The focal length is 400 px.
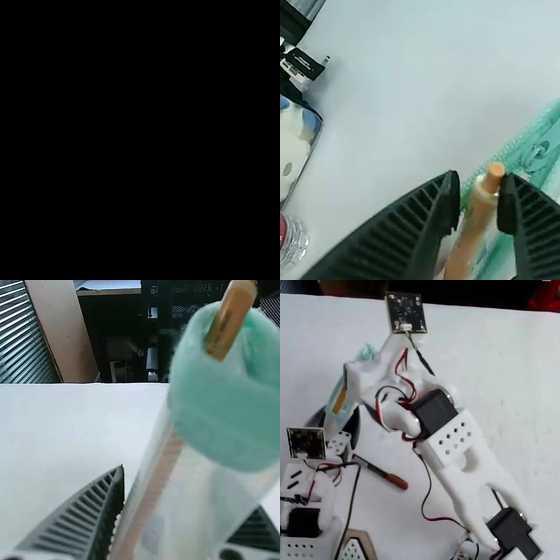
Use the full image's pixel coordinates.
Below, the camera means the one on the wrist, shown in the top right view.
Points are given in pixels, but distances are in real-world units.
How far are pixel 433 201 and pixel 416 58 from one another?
1.188 feet

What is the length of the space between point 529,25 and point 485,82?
76 millimetres

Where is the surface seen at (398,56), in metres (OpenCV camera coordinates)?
(-0.026, -0.099, 0.478)

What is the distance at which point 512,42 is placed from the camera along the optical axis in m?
0.399

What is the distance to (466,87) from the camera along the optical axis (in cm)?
40.8

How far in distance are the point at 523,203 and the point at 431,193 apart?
0.029 metres

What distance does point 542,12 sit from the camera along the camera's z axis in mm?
394

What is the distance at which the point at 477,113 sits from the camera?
1.276ft

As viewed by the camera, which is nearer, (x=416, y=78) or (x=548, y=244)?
(x=548, y=244)

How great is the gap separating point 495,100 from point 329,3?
1.097 ft

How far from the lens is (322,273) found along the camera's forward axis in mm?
91

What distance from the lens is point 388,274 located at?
0.091 m

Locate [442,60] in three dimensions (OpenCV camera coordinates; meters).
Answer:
(0.025, -0.089, 0.440)

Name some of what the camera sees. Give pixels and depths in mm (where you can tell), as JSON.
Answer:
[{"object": "tabletop", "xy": [542, 13], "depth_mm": 393}, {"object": "orange pencil", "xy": [467, 251]}, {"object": "pouch", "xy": [543, 146]}]

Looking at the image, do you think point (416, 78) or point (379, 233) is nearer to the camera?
point (379, 233)

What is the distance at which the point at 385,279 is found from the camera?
89 mm

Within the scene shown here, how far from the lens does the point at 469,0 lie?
45.3cm

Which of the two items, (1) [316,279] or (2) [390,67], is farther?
(2) [390,67]
